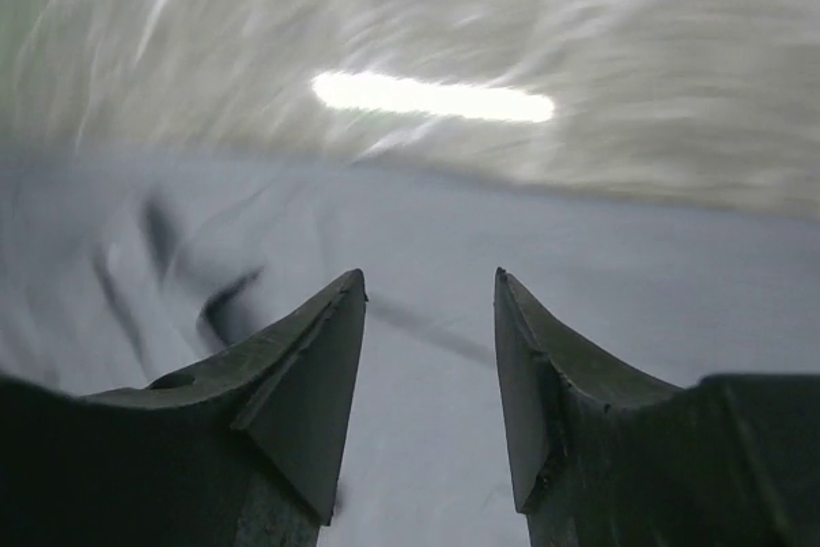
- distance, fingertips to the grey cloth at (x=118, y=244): 315 mm
